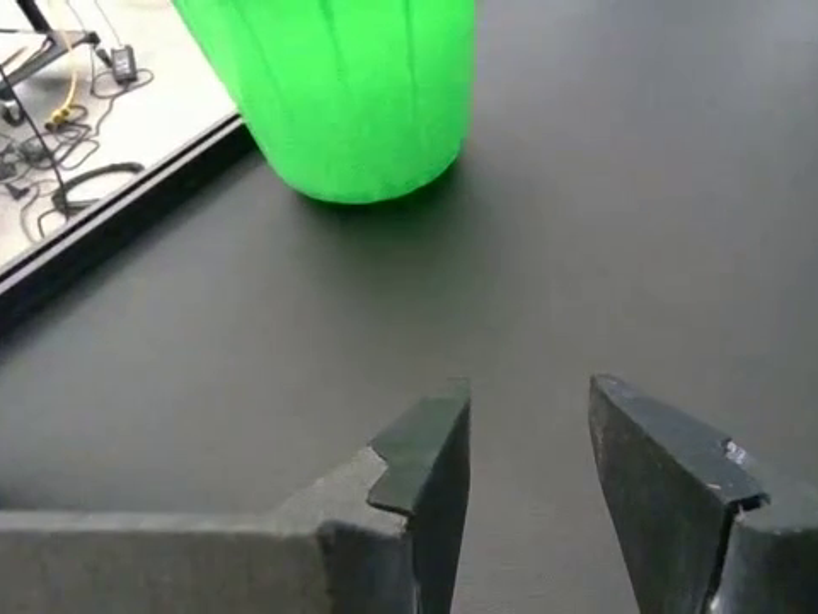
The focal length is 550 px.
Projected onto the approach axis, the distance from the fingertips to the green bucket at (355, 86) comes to 16 centimeters.
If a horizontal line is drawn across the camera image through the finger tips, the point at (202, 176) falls above it.
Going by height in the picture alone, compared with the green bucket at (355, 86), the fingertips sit lower.
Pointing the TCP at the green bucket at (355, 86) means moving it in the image up.
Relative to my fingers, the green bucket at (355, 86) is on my left.
